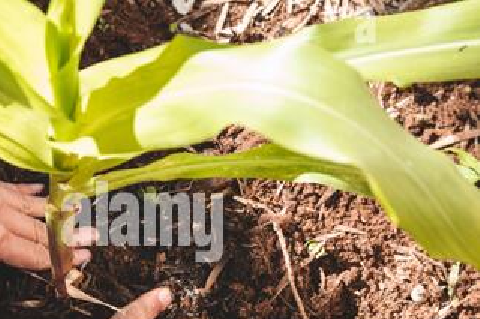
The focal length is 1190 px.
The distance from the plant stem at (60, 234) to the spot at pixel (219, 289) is 17.4cm.
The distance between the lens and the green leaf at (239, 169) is 80.7cm.
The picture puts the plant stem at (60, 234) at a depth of 85.2cm.
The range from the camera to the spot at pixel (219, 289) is 96.9cm.
